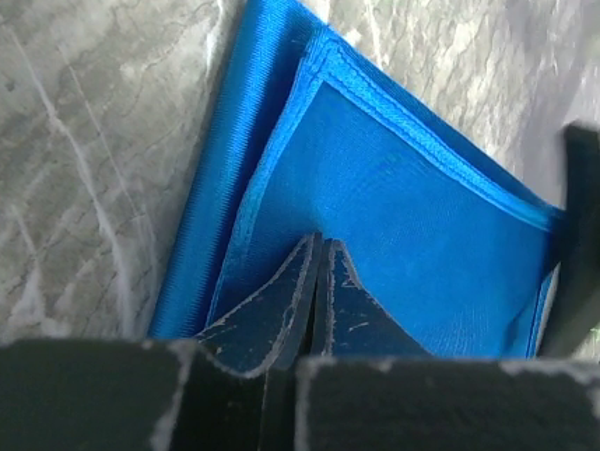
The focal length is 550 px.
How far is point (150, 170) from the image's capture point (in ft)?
0.38

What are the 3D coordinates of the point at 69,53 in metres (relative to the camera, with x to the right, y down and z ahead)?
(-0.042, -0.031, 0.101)

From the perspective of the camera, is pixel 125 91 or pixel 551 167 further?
pixel 551 167

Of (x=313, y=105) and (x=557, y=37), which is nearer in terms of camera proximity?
(x=313, y=105)

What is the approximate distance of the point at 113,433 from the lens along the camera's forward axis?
3.2 cm

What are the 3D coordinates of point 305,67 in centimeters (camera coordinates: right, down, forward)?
(0.1, -4.0, 13.6)

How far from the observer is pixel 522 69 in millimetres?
246

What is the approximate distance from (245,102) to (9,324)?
2.55 inches

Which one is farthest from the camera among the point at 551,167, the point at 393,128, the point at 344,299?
the point at 551,167

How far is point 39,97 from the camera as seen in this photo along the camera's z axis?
0.10 meters

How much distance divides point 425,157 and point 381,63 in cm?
3.8

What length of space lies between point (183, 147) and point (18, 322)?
0.152ft

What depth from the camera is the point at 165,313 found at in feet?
0.41

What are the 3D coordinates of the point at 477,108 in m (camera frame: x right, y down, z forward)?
(0.073, -0.048, 0.218)

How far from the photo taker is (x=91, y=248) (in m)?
0.11

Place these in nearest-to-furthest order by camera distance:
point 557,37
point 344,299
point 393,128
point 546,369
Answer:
1. point 546,369
2. point 344,299
3. point 393,128
4. point 557,37

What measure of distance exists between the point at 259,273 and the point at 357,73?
6.1 centimetres

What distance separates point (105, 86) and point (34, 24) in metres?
0.02

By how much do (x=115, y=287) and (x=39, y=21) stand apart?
0.05 metres

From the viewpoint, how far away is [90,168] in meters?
0.11

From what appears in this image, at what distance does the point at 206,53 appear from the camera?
0.398 ft

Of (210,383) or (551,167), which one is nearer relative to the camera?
(210,383)

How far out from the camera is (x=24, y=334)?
105mm
